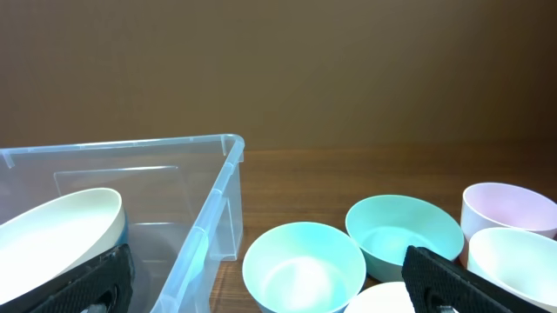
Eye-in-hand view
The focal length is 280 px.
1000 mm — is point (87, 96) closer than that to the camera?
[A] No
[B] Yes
[B]
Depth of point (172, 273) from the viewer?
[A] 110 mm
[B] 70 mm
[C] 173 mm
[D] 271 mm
[C]
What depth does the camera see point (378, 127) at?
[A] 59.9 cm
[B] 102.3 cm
[A]
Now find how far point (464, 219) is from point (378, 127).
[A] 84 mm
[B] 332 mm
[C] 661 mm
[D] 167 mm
[B]
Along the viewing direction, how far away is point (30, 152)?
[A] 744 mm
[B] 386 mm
[B]
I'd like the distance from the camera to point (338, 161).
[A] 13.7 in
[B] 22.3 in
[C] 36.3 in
[B]
